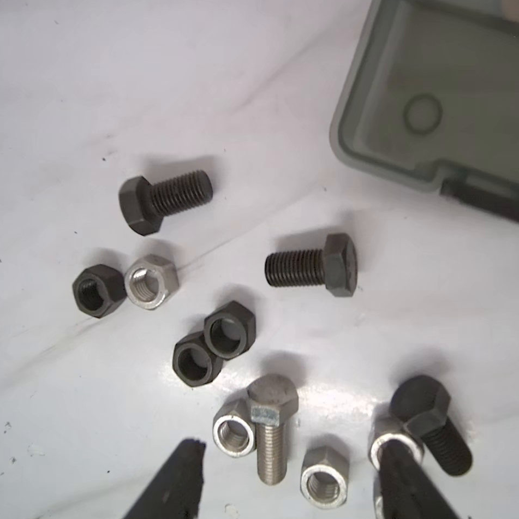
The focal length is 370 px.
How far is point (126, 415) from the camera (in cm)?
21.9
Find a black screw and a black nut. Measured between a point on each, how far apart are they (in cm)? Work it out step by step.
Black screw: at (418, 406), depth ≈ 15.6 cm
Black nut: at (99, 287), depth ≈ 20.4 cm
Offset across the image ≈ 16.7 cm
Depth offset = 20.4 − 15.6 = 4.8 cm
Distance = √(offset across the image² + depth offset²) = √(16.7² + 4.8²) = 17.4 cm
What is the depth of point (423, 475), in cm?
7.9
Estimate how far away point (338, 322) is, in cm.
17.9
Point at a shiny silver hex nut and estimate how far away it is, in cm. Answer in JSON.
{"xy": [233, 426], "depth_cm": 19.8}
